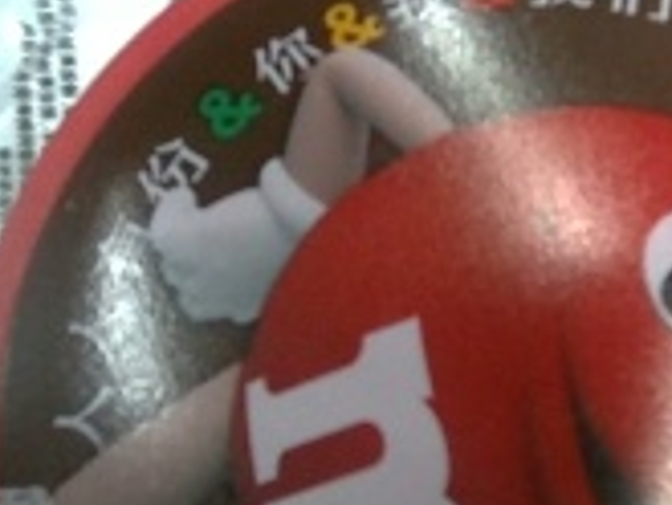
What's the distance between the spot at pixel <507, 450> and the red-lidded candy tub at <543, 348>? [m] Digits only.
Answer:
0.005
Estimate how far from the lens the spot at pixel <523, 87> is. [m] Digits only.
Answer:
0.045
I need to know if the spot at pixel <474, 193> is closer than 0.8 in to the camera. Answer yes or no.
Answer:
No
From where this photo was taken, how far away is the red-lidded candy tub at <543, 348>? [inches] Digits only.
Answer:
1.6
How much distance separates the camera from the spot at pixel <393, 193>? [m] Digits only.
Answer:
0.044
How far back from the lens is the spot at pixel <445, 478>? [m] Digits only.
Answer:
0.042
